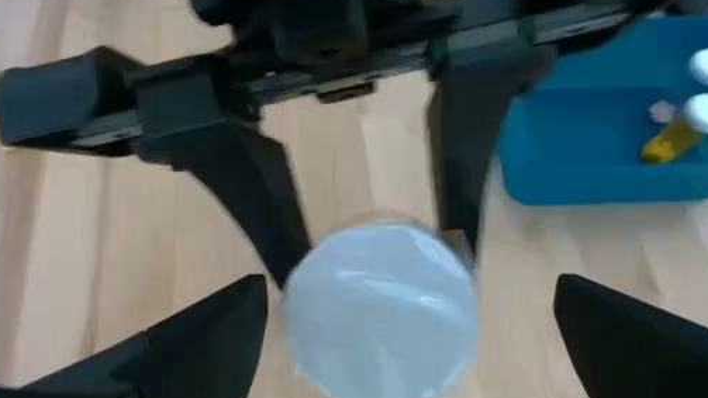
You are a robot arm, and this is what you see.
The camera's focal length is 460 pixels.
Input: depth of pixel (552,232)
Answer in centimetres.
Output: 32.2 centimeters
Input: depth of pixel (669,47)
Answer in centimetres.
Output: 34.3 centimeters
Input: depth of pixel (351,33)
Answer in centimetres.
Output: 11.0 centimeters
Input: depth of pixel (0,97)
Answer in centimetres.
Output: 11.7 centimeters
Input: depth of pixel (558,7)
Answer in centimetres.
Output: 11.3 centimeters
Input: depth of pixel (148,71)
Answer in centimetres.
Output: 11.9 centimeters
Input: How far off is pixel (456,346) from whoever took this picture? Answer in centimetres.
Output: 10.2 centimeters
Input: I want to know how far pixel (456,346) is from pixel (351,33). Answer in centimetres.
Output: 7.7 centimeters
